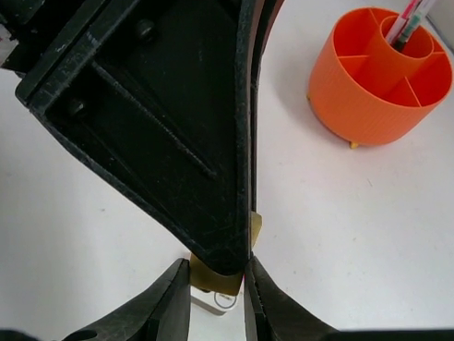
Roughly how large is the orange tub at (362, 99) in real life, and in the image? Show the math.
Physical size: about 14.1 cm
Edges: (331, 32), (419, 122)
Apparent size = sqrt((419 - 331)^2 + (122 - 32)^2) = 126 px
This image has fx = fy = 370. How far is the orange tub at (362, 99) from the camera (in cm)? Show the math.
Depth = focal length * physical size / apparent size = 370 * 14.1 / 126 = 41.4 cm
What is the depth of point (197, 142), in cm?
11.3
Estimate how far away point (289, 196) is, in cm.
41.8
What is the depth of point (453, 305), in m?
0.40
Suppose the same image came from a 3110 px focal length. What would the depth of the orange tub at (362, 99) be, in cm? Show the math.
Depth = focal length * physical size / apparent size = 3110 * 14.1 / 126 = 348.0 cm
